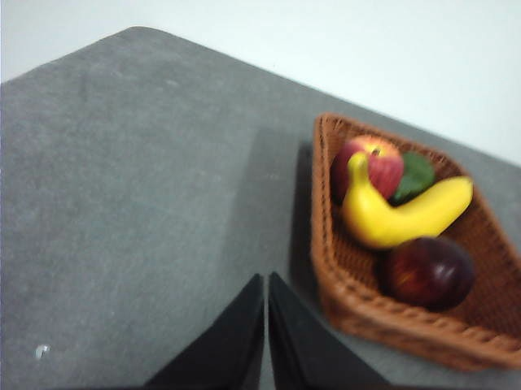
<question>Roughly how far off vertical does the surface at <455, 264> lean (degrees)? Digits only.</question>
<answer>58</answer>
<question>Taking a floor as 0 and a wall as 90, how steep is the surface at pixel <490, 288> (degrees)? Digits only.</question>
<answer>67</answer>
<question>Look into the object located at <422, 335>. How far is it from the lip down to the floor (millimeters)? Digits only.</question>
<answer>54</answer>
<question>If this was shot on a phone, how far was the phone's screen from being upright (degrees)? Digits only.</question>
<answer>35</answer>
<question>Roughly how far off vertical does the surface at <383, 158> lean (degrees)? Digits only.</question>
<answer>81</answer>
